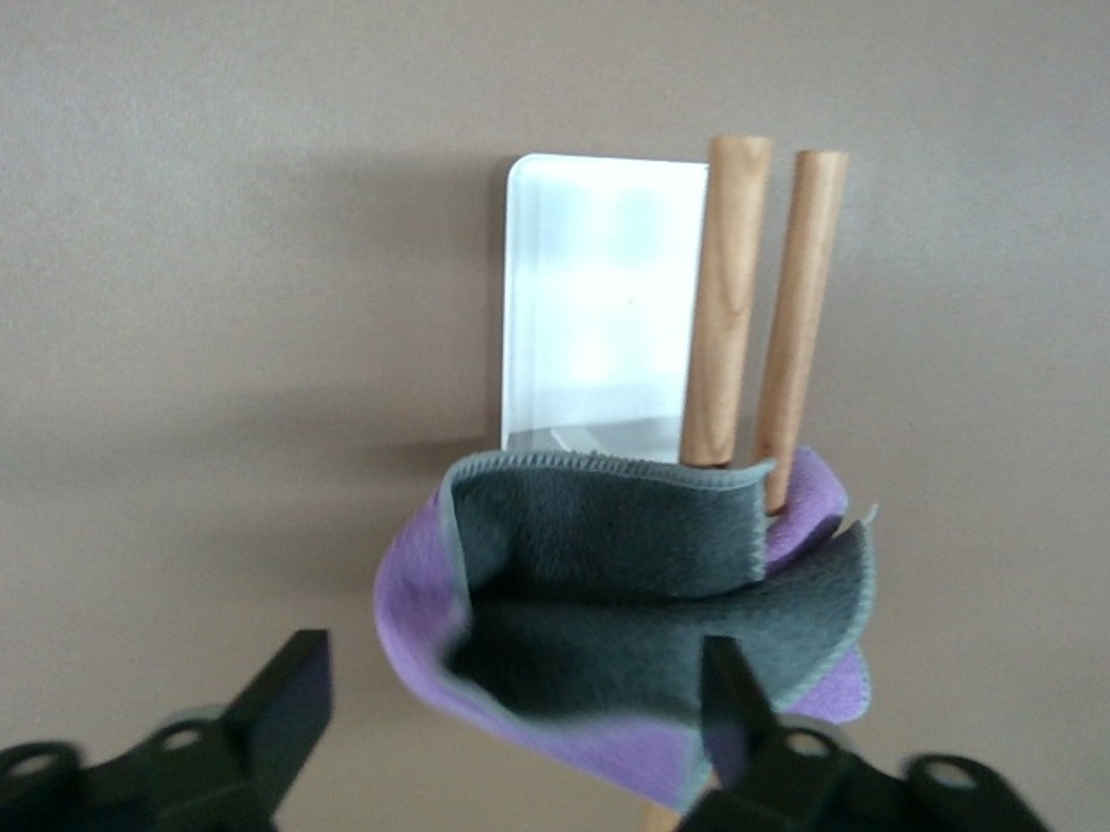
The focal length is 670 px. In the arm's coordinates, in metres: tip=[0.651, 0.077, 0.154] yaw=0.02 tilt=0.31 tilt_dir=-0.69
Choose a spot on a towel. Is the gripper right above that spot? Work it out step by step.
Towel: pixel (548, 598)
Spot straight below the gripper: (504, 628)
Gap right in the image ≈ 0.015 m
Gap up in the image ≈ 0.001 m
Image right, in the arm's axes = (cos(yaw), sin(yaw)) = (cos(0.02), sin(0.02)) = (1.000, 0.020)
Image up, in the arm's axes = (-sin(yaw), cos(yaw)) = (-0.020, 1.000)
Move = gap right × image right + gap up × image up = 0.015 × (1.000, 0.020) + 0.001 × (-0.020, 1.000) = (0.015, 0.001) m
Goal = tip + move = (0.651, 0.077) + (0.015, 0.001) = (0.666, 0.078) m
Distance to move = √(0.015² + 0.001²) = 0.015 m
Lined up (within 0.02 m)? 0.015 < 0.02, so yes
